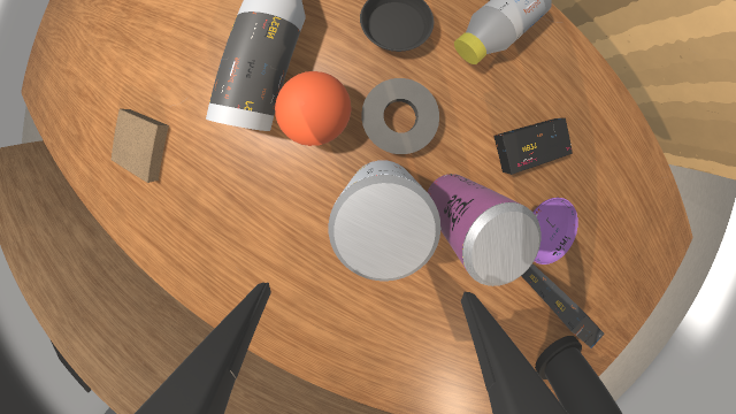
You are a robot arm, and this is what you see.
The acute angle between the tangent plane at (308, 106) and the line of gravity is 81 deg.
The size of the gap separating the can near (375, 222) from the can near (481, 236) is 0.4 inches.
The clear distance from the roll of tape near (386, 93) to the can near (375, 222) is 0.3 inches.
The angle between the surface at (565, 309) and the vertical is 0 deg.
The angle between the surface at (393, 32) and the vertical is 90 deg.
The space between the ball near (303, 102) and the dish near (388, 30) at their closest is 2.0 inches.
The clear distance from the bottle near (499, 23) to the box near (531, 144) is 2.9 inches.
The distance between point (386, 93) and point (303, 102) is 3.2 inches.
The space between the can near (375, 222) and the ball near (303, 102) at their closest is 1.4 inches.
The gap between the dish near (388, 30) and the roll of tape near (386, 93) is 1.1 inches.
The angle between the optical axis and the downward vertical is 14 deg.
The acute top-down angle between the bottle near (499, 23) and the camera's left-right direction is 45 deg.
